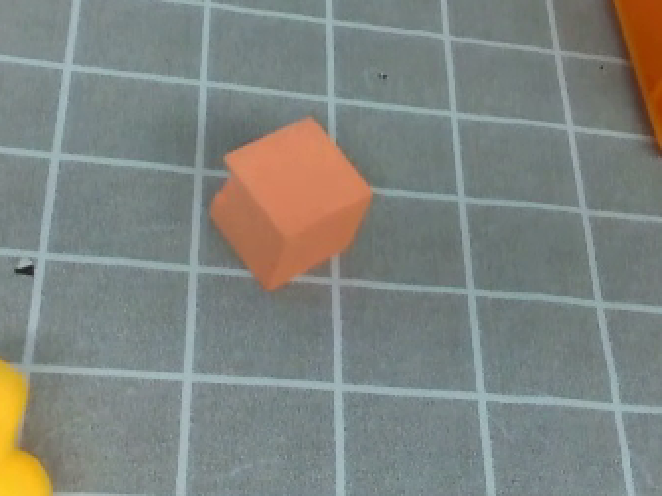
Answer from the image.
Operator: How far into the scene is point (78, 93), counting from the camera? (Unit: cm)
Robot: 43.3 cm
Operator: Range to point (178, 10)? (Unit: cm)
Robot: 46.4 cm
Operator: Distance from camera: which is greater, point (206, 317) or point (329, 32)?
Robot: point (329, 32)
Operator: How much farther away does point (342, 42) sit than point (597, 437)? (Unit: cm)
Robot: 7.0 cm
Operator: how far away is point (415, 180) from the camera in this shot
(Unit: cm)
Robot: 44.5 cm
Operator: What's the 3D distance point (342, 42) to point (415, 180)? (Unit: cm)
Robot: 7.0 cm
